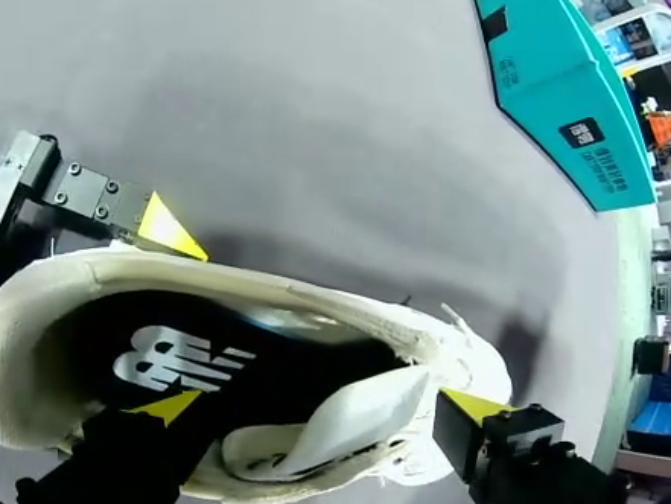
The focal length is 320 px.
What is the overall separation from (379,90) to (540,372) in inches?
13.76

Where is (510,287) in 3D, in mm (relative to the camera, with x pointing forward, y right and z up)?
(286, 175, -32)

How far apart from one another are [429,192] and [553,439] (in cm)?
21.0

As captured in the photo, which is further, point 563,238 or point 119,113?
point 563,238

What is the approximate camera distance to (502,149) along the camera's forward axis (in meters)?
0.313

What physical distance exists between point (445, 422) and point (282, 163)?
6.56 inches

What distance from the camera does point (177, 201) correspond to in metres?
0.163

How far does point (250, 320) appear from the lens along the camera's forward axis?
133 millimetres

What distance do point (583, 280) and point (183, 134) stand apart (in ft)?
1.767

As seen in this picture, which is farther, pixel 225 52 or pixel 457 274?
pixel 457 274

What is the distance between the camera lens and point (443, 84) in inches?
11.12

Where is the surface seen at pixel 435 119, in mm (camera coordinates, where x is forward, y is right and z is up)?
(267, 91, 121)

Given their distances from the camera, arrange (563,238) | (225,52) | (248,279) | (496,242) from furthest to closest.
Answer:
(563,238) > (496,242) > (225,52) > (248,279)

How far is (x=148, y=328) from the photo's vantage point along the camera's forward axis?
0.370 ft

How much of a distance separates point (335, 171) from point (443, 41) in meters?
0.245

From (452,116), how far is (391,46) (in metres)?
0.089

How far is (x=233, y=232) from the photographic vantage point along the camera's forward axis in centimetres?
17.6

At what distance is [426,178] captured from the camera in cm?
24.9

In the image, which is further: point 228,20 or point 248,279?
point 228,20

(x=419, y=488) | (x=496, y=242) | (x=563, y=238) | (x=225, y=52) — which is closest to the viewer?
(x=225, y=52)

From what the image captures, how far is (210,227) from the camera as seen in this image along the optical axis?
17.0 centimetres

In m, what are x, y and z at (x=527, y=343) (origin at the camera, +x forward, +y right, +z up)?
(0.295, 0.210, -0.094)

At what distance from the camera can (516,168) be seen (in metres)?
0.321
